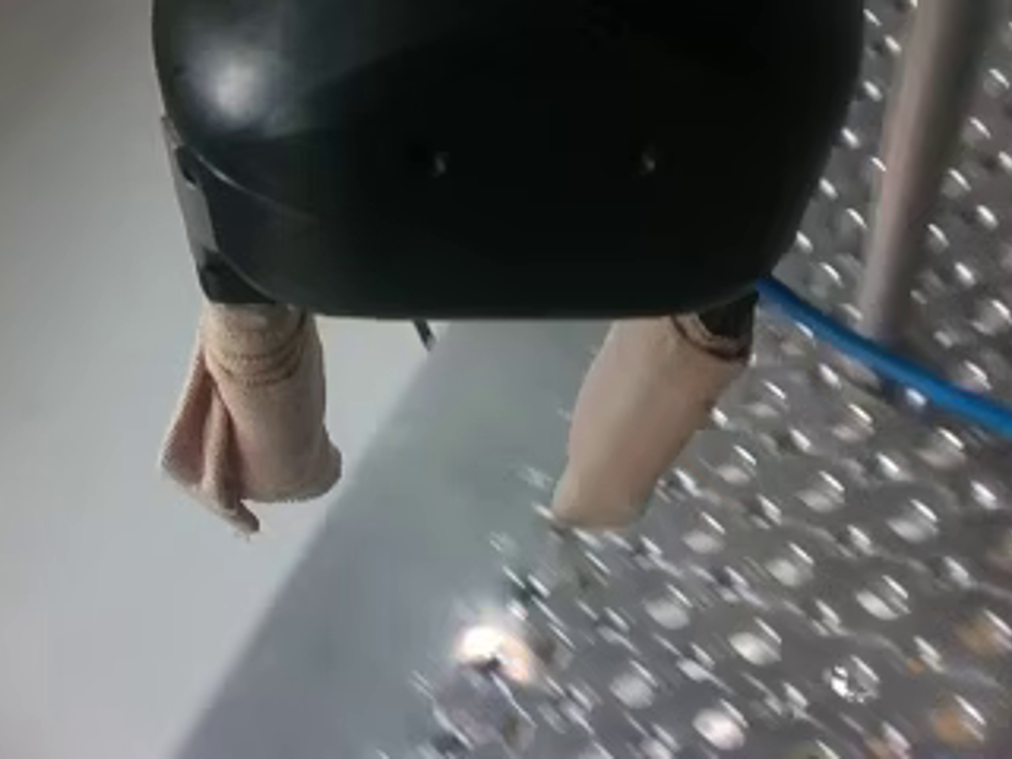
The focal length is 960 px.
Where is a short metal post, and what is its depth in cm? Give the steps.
Location: (969, 36)
Endpoints: (882, 154), (943, 172)
Size in pixels = sqrt((943 - 882)^2 + (172 - 154)^2) = 64 px
Real size: about 1.1 cm
Distance = focal length * real size / size in pixels = 960 * 1.1 / 64 = 16.5 cm
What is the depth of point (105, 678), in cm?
105.0
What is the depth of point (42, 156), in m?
1.57
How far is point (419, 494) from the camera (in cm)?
25.5
